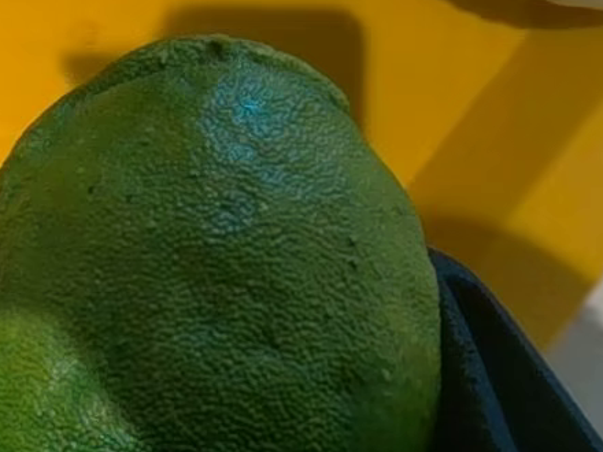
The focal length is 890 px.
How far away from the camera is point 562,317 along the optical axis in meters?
0.194

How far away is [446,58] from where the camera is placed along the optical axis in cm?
21.7

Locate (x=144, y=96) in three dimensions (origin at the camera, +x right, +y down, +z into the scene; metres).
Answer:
(-0.017, -0.014, 0.093)

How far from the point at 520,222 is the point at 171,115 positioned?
12.0 cm

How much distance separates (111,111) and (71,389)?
3.0 centimetres

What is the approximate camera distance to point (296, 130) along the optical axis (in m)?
0.095

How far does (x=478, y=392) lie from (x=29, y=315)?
0.155ft

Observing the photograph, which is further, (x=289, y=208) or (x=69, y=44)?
(x=69, y=44)

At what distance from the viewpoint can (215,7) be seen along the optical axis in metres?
0.200

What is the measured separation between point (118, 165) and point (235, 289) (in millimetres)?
17

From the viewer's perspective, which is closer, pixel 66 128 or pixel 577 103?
pixel 66 128

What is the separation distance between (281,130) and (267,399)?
0.091 ft

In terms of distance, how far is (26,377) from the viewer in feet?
0.274

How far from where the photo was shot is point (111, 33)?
7.58 inches

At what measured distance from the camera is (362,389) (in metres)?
0.089

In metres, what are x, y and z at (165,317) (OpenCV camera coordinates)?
(-0.013, 0.008, 0.082)

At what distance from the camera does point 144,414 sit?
0.081 m

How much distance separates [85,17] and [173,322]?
0.127 meters

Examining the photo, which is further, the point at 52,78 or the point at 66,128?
the point at 52,78

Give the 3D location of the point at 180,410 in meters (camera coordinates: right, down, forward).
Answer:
(-0.011, 0.017, 0.081)

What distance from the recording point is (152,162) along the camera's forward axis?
8.7cm
